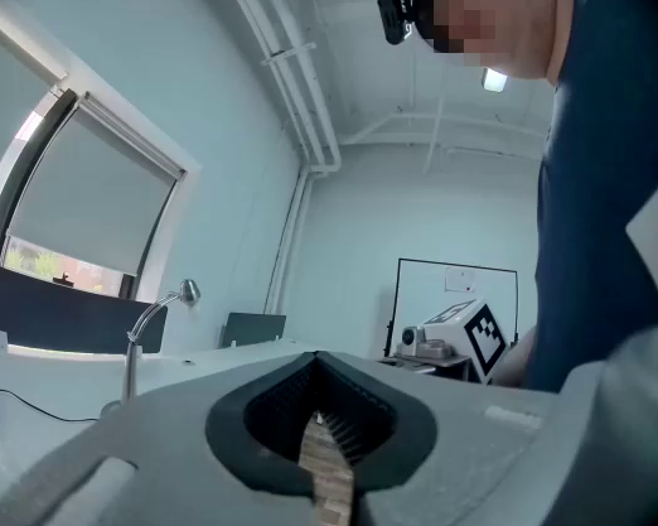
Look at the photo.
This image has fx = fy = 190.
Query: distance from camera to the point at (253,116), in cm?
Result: The depth is 120.8 centimeters.
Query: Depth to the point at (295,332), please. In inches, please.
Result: I'd estimate 74.0 inches.
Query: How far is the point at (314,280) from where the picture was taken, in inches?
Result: Somewhere near 78.5 inches.
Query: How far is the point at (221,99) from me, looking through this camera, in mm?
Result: Approximately 883 millimeters.
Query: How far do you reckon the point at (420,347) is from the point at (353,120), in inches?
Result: I get 107.3 inches.
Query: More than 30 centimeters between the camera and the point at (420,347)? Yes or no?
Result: No.
